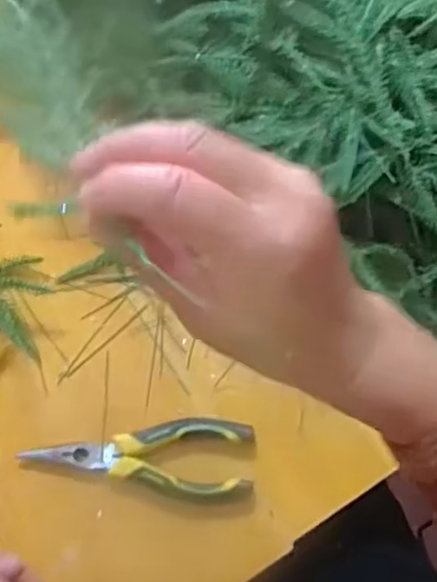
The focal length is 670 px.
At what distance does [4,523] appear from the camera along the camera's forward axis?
46.9 cm

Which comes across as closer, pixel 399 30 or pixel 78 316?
pixel 399 30

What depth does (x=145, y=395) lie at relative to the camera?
19.36 inches

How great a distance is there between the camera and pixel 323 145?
0.448m

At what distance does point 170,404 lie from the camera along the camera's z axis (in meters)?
0.487

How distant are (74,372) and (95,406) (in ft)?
0.099

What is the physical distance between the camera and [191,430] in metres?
0.467

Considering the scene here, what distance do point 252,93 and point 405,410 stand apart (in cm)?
28.2

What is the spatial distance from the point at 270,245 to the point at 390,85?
268 mm

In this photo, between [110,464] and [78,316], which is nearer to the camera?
[110,464]

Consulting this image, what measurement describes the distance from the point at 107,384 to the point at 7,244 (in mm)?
141

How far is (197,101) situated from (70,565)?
335 millimetres

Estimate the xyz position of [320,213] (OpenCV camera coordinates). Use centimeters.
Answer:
(3.6, -2.7, 23.3)

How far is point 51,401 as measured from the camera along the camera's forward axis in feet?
1.622

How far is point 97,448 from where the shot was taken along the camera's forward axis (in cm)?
46.7

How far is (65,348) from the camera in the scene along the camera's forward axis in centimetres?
50.4

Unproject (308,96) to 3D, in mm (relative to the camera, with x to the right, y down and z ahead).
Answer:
(61, -133, 450)

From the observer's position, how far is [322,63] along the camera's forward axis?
44.4 centimetres

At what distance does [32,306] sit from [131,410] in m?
0.111

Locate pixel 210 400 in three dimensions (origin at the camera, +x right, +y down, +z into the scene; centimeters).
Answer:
(-0.6, 7.8, 48.3)
